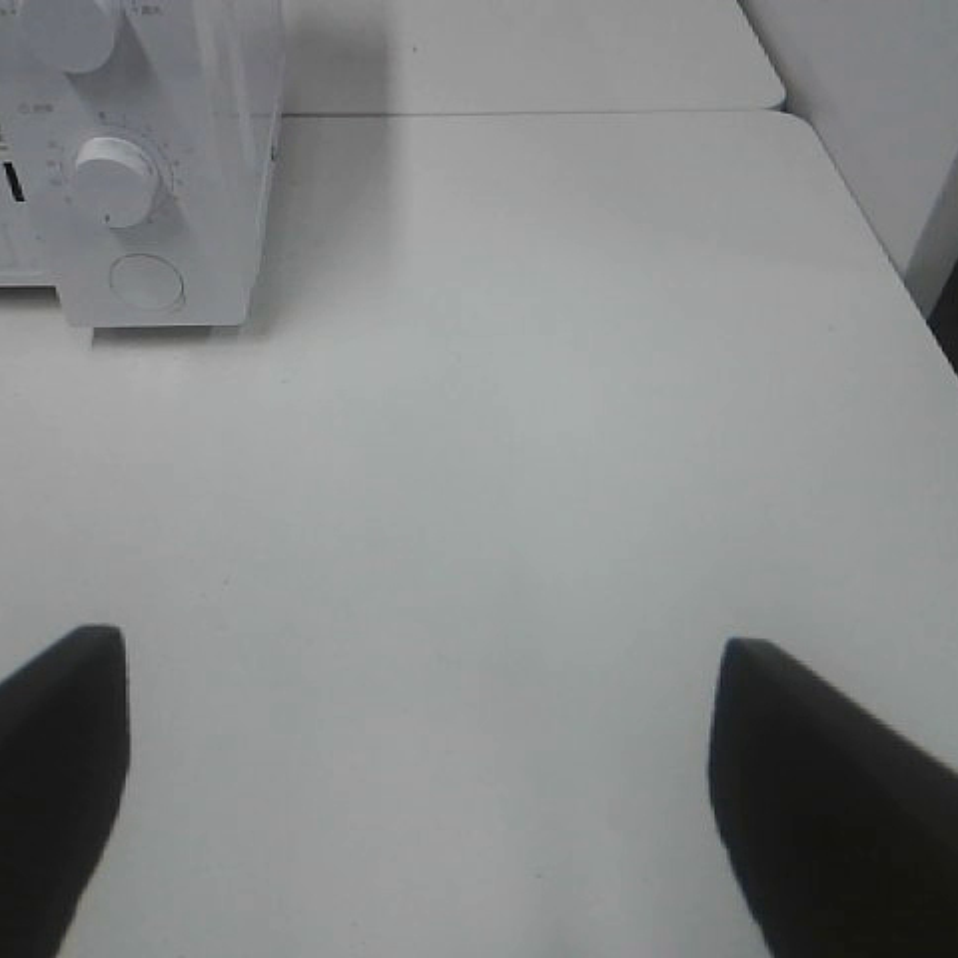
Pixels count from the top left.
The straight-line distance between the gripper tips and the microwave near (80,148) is 38.9 cm.
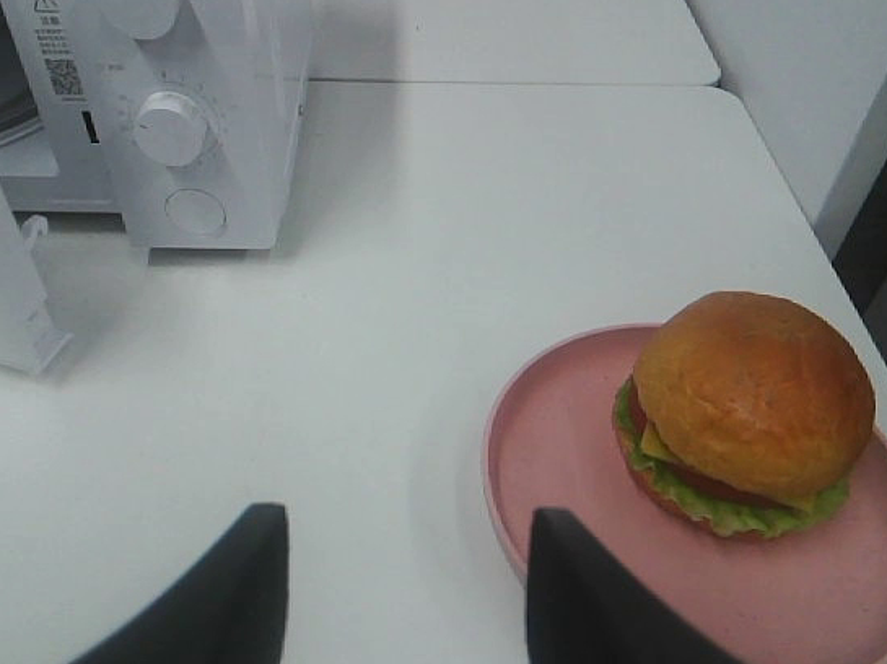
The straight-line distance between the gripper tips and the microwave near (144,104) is 38.3 cm.
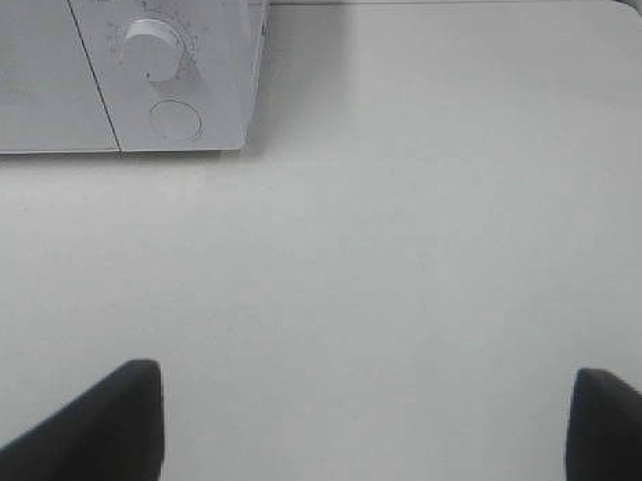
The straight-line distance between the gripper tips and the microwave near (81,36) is 40.5 cm.
